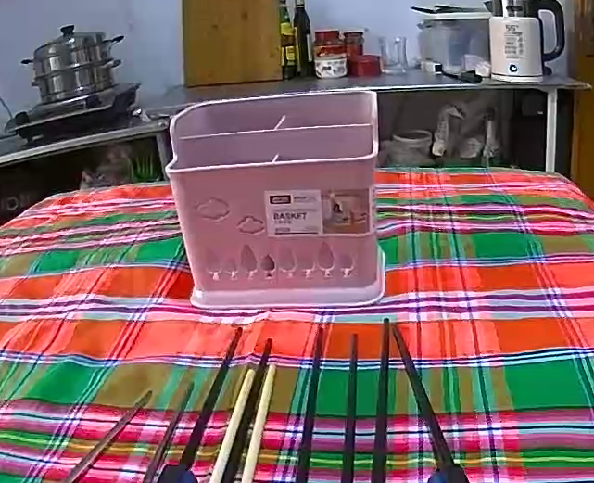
Does the spot at pixel <195, 270> or the spot at pixel <592, 301> sit farther from the camera? Answer in a sentence. The farther one is the spot at pixel <195, 270>.
Figure out whether the spot at pixel <263, 382> or the spot at pixel <246, 11> is nearer the camera. Answer in a sentence. The spot at pixel <263, 382> sits closer.
Estimate depth: the spot at pixel <553, 450>. In centimeters, please. Answer in a sentence. The camera is 25.1 cm from the spot at pixel <553, 450>.
Say whether the spot at pixel <508, 448> is located less than 50 cm from the camera that shot this. Return a boolean. true
What is the distance between the camera and the spot at pixel <508, 476>? In centimeters, please. Tell me briefly. Somewhere near 24.0 cm.
I'd like to know the distance between the spot at pixel <553, 450> and the spot at pixel <592, 301>. In centimeters, please. Tell me briefly. Roughly 15.7 cm in a straight line.
Determine the distance from the spot at pixel <195, 270> to the spot at pixel <263, 382>. In centimeters, please. Tell me briefly. Somewhere around 13.2 cm.
